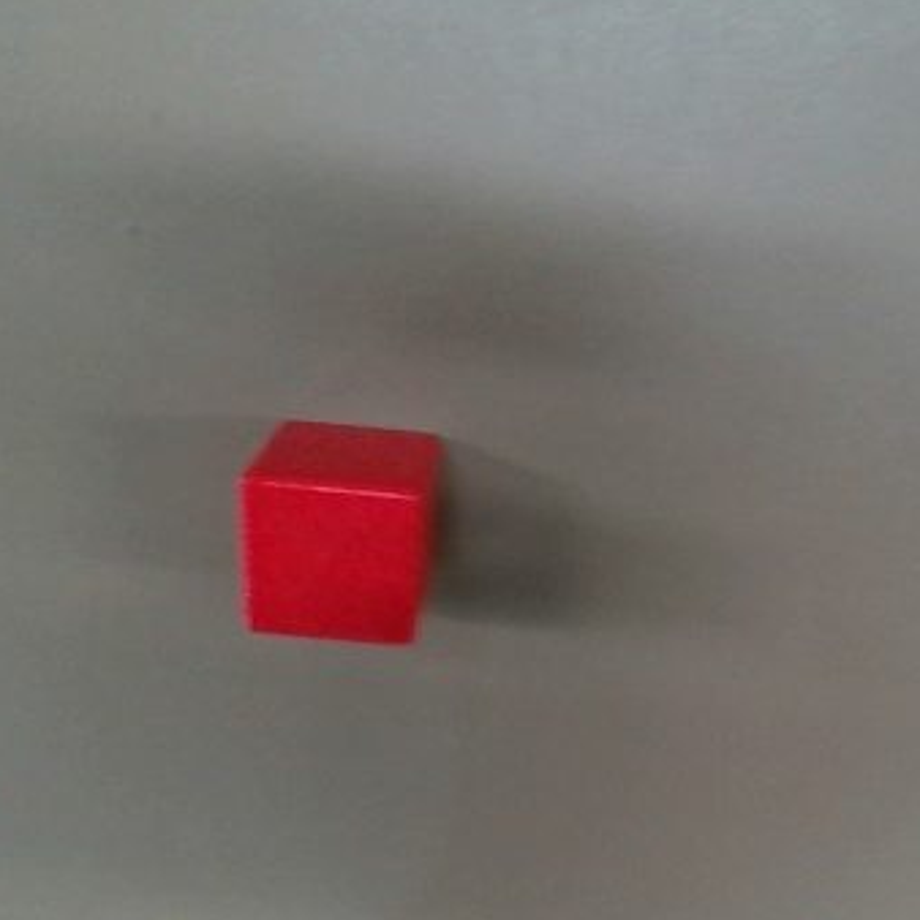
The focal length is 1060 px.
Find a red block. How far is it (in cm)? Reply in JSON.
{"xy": [338, 499], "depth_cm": 28.3}
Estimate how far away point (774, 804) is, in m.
0.38
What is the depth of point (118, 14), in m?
0.28
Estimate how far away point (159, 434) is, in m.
0.33
